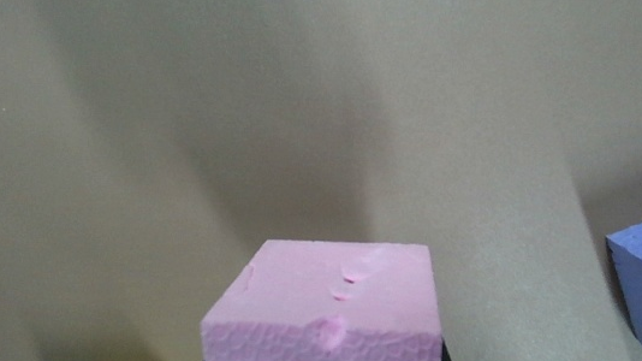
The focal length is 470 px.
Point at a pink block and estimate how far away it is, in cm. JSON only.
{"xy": [321, 338], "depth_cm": 11.3}
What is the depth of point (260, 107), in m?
0.234
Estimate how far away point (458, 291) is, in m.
0.246
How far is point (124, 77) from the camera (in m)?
0.234
